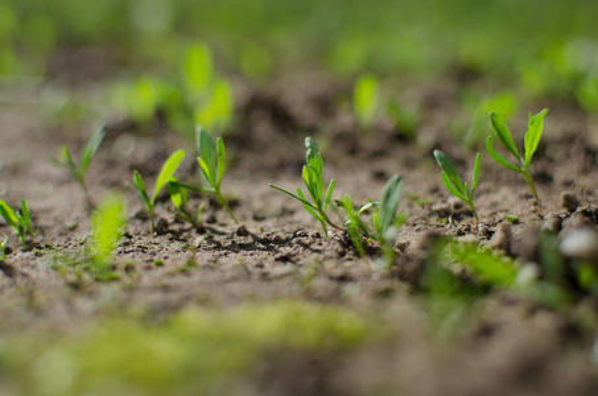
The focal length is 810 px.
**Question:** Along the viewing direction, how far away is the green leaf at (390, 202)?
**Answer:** 30 cm.

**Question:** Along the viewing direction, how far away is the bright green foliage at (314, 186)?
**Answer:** 31 cm.

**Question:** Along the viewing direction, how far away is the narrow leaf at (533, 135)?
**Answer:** 32 cm.

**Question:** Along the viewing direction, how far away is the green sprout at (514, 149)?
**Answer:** 32 cm.

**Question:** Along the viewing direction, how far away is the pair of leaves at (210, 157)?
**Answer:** 33 cm.

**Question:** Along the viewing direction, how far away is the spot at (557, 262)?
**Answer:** 26 cm.

